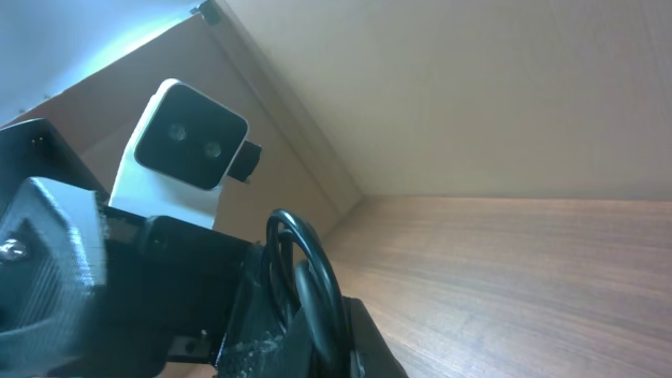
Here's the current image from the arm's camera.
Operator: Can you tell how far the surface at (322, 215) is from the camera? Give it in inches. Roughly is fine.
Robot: 44
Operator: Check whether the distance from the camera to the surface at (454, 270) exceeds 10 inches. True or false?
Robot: True.
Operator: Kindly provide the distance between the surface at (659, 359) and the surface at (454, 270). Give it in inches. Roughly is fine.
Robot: 12
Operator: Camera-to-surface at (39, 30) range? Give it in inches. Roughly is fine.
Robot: 68
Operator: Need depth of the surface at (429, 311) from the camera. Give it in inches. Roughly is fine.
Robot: 24
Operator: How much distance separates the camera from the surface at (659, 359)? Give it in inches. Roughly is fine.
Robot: 15
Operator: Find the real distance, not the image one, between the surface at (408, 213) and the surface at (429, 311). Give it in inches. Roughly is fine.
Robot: 14
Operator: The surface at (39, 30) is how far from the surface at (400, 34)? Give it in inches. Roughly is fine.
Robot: 79
